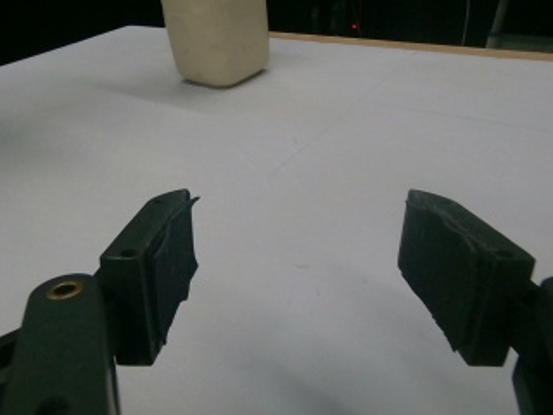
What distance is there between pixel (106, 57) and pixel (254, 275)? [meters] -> 0.457 meters
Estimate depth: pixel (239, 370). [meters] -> 0.139 meters
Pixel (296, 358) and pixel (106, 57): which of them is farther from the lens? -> Pixel (106, 57)
